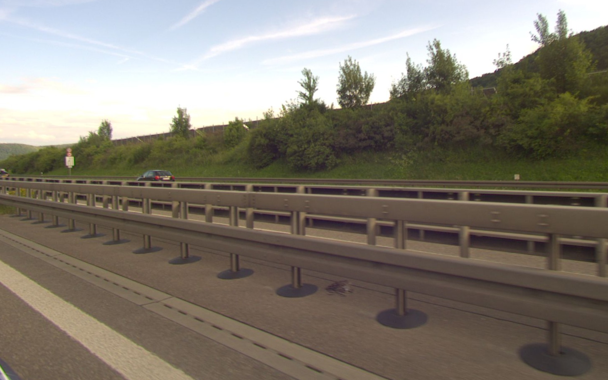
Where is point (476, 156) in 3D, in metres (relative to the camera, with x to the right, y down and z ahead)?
(11.30, -2.13, 26.43)

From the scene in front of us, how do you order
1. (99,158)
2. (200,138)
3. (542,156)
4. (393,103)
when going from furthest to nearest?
1. (99,158)
2. (200,138)
3. (393,103)
4. (542,156)

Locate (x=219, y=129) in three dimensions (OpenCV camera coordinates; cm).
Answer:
(-1092, -762, 5430)

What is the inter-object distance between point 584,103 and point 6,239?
25377 mm

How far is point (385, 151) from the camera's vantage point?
32897 mm

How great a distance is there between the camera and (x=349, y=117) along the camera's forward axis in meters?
36.5

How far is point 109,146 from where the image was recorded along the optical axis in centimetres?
8180

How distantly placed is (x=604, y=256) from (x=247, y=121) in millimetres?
53560

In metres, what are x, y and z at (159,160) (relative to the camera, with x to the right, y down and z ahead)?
(-20.06, -4.08, 59.03)

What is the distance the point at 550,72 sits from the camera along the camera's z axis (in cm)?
2752

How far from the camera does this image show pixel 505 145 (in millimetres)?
24614

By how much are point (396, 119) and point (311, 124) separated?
9.04m

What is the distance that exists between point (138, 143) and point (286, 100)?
43.7m

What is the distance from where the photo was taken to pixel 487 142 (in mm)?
26010

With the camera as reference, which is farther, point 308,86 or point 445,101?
point 308,86

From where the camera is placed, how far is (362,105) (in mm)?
40049

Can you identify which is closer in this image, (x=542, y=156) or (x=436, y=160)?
(x=542, y=156)

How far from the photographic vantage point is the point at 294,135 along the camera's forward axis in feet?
123

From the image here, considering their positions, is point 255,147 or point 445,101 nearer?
point 445,101

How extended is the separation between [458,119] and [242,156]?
24102mm

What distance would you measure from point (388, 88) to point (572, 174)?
17.5m

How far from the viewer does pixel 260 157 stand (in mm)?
41119

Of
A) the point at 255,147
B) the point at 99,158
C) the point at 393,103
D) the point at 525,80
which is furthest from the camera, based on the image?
the point at 99,158
